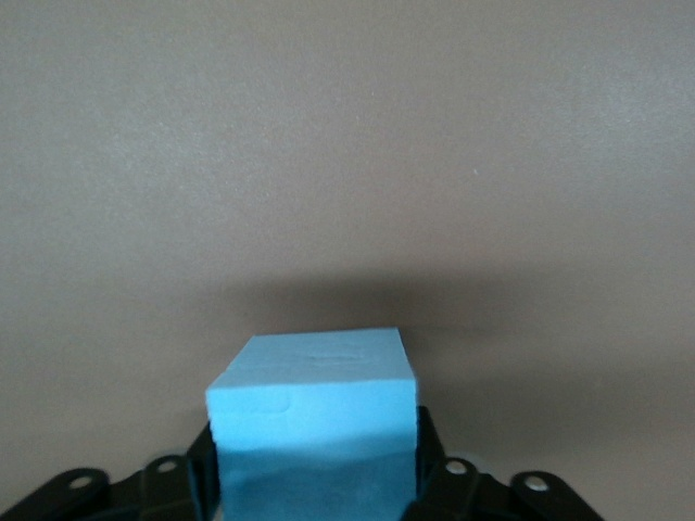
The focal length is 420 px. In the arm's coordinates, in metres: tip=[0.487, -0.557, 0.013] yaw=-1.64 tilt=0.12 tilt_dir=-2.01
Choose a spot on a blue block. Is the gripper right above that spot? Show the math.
Blue block: pixel (313, 413)
Where the gripper would land: (324, 424)
Gap right in the image: about -0.005 m
Gap up in the image: about 0.026 m
Image right, in the arm's axes = (cos(yaw), sin(yaw)) = (cos(-1.64), sin(-1.64)) = (-0.069, -0.998)
Image up, in the arm's axes = (-sin(yaw), cos(yaw)) = (0.998, -0.069)
Move = gap right * image right + gap up * image up = -0.005 * (-0.069, -0.998) + 0.026 * (0.998, -0.069) = (0.026, 0.003) m
Target = tip + move = (0.487, -0.557) + (0.026, 0.003) = (0.513, -0.554) m
Distance to move = sqrt(0.026^2 + 0.003^2) = 0.026 m
Lined up (within 0.02 m)? 0.026 >= 0.02, so no
